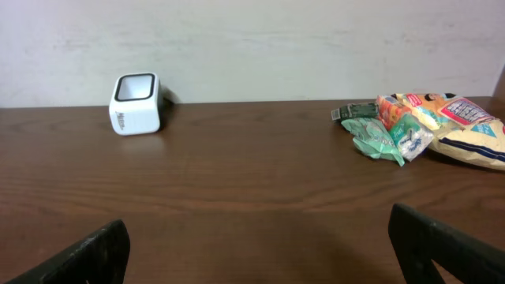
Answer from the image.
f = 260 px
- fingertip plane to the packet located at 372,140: 289 mm
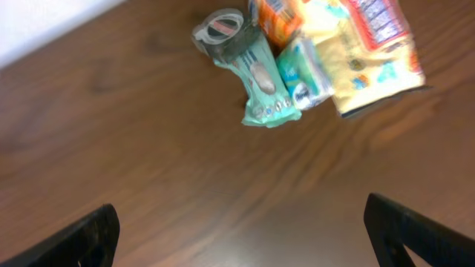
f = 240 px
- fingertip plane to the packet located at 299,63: 198 mm
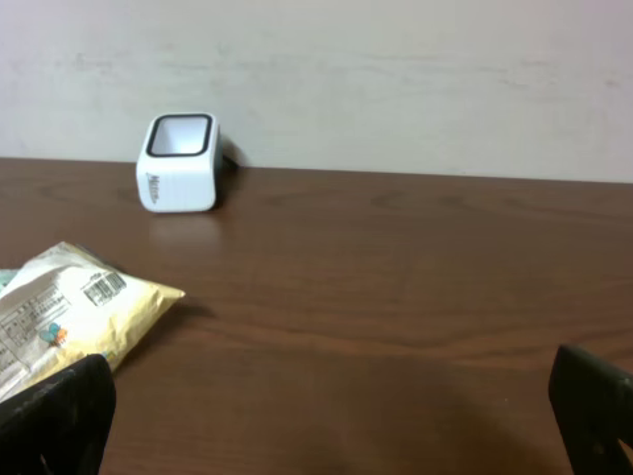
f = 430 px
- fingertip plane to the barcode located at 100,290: 191 mm
